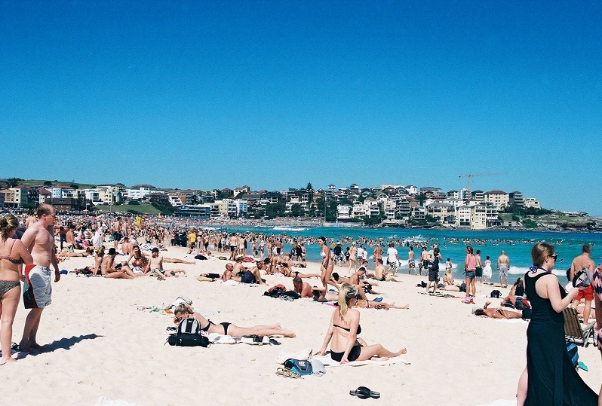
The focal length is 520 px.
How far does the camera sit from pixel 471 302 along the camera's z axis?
42.6 ft

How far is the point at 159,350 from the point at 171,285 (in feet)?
21.3

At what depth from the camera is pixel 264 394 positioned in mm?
4987

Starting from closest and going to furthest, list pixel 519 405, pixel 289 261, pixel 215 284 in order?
pixel 519 405 < pixel 215 284 < pixel 289 261

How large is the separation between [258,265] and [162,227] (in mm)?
43169

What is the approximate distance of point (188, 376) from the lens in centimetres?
542

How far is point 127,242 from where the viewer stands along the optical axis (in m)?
23.9

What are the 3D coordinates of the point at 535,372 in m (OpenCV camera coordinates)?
(2.01, 1.45, 4.37)

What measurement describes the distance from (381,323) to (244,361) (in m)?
3.86

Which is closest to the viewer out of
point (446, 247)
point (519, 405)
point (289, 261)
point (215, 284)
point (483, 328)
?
point (519, 405)

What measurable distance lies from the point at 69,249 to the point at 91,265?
4864 millimetres

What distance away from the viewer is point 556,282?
161 inches

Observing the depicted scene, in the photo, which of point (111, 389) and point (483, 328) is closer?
point (111, 389)

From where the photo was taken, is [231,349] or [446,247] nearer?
[231,349]

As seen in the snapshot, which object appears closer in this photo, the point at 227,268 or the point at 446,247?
the point at 227,268

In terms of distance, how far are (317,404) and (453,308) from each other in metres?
7.69

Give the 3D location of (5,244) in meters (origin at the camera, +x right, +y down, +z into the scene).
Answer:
(-3.03, 0.43, 5.26)

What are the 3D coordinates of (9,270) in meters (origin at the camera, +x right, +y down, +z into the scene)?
(-3.01, 0.70, 5.28)

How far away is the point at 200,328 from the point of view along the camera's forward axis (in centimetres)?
685

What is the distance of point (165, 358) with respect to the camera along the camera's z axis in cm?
602

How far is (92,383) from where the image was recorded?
4.91 meters

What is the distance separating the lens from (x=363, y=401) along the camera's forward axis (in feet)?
16.3

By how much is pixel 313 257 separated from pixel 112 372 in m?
29.3
